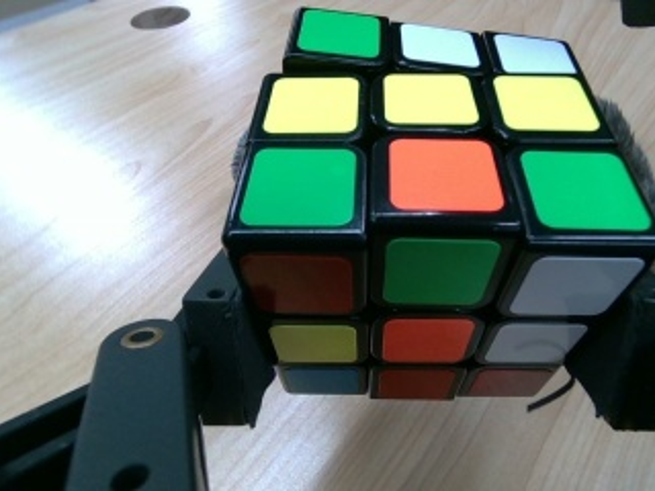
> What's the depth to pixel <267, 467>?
It's roughly 0.138 metres from the lens.
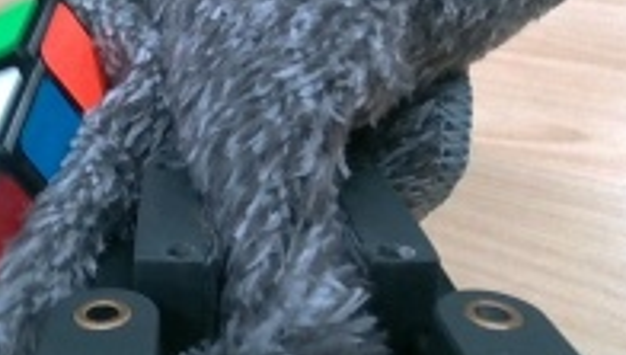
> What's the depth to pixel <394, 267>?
It's roughly 0.076 metres from the lens.
